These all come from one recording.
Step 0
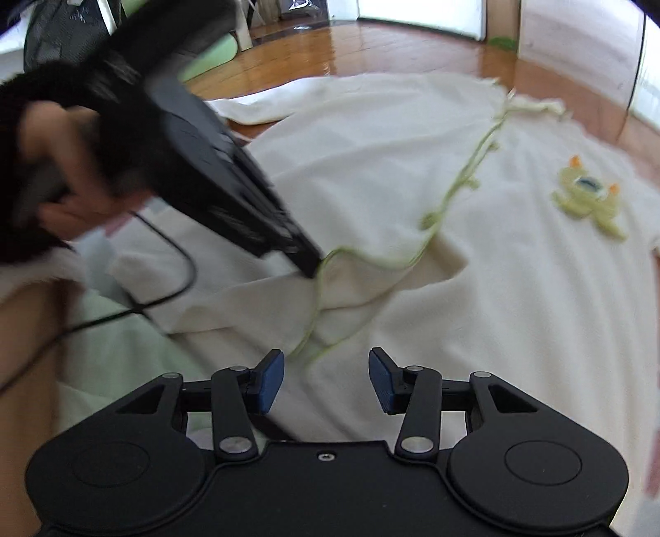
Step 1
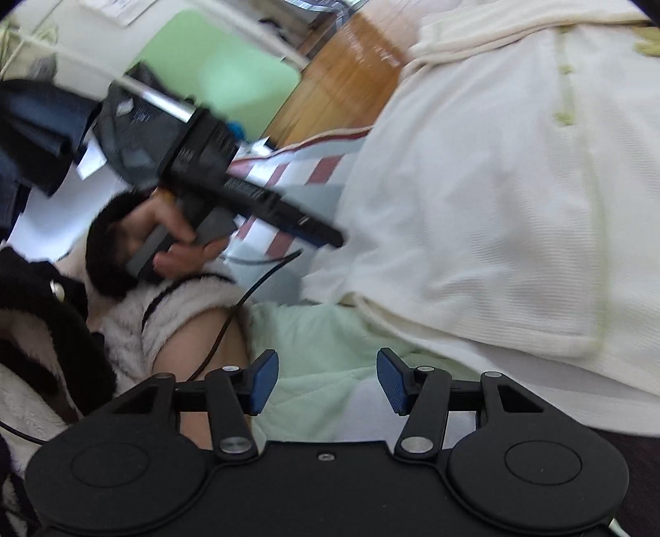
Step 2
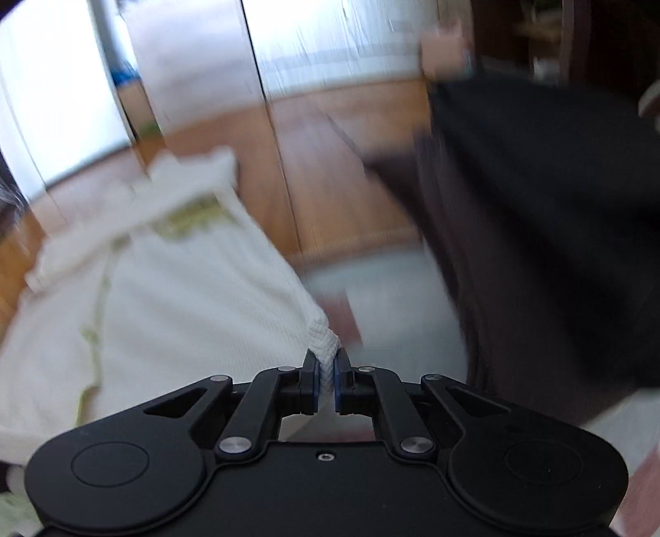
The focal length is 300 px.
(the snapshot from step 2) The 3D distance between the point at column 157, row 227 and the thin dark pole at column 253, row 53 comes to 88.9 cm.
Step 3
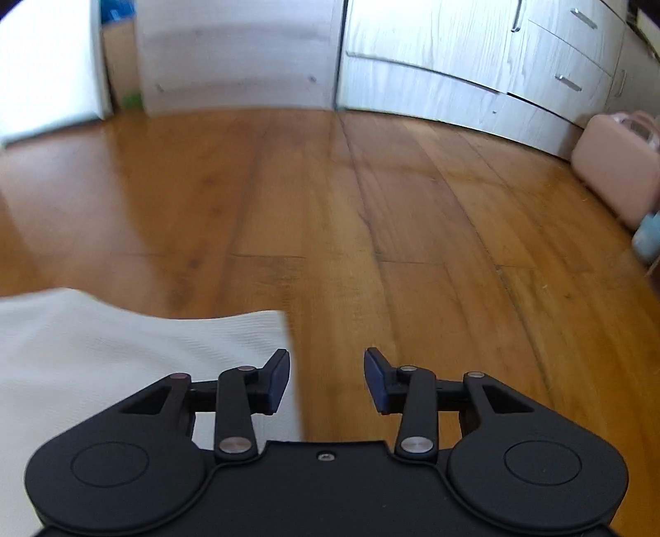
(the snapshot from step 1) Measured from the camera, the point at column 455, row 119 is 26.2 cm away.
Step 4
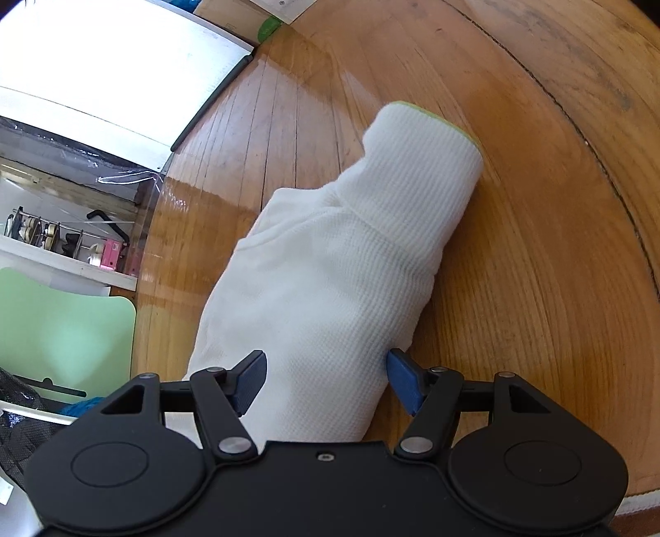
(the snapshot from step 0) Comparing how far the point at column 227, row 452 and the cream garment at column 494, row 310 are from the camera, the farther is the cream garment at column 494, row 310.
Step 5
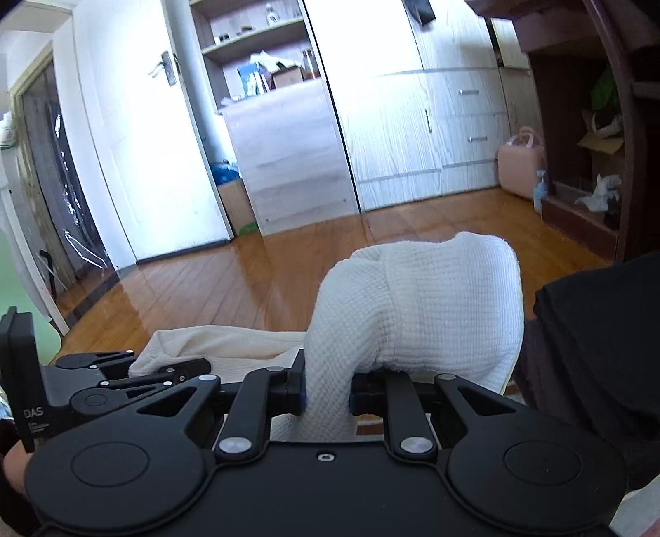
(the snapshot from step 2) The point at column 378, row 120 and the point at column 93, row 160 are 129.6 cm apart.
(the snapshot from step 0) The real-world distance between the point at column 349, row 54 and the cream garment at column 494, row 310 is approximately 82.1 cm.
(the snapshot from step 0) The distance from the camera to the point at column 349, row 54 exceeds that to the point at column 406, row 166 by 39.2 cm.
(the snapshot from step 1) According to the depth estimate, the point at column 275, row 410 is 20.6 cm from the camera.
